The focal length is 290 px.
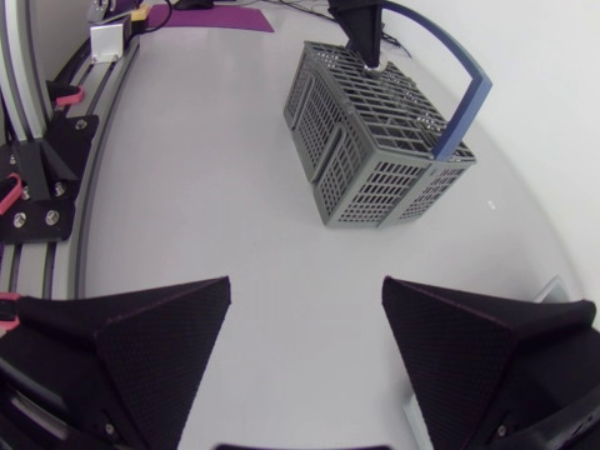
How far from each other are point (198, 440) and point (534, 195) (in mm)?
844

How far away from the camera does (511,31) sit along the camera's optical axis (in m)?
0.495

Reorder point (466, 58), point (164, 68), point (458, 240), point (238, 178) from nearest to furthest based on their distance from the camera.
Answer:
point (466, 58) → point (238, 178) → point (458, 240) → point (164, 68)

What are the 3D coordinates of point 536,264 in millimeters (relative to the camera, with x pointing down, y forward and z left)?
(83, 402, -452)

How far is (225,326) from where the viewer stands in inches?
8.61

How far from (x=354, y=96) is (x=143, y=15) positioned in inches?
21.19

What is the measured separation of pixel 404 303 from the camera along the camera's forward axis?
0.287ft

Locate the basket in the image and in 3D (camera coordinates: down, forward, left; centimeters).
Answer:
(373,138), at (-6.9, 21.4, -5.8)

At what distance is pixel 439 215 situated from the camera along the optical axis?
1.241ft

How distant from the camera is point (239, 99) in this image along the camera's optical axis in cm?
39.6

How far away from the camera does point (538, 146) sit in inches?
20.91

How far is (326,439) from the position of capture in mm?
184

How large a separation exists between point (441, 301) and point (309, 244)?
0.733 feet

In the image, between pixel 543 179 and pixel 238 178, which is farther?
pixel 543 179

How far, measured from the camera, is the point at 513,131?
23.45 inches

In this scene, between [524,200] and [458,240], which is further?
[524,200]

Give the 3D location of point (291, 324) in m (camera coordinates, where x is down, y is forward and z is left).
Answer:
(0.086, 0.237, 0.007)

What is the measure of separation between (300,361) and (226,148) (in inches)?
9.94
